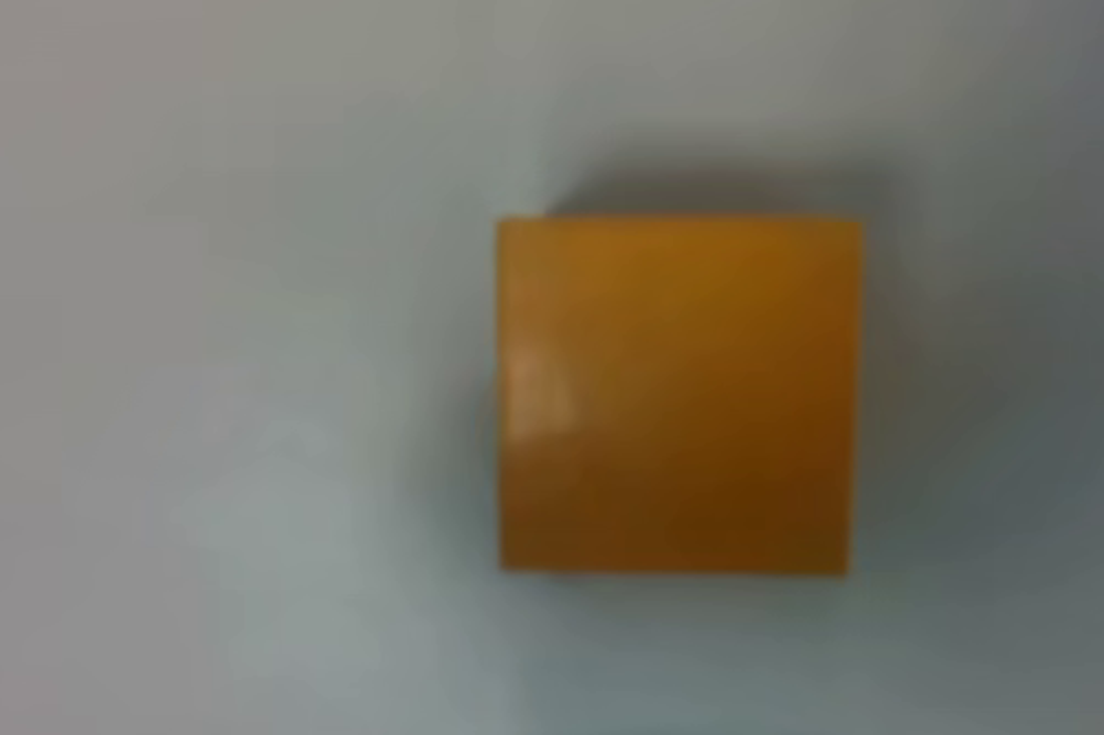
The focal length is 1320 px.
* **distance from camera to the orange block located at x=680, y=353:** 15.7 cm
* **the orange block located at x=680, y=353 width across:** 4.2 cm
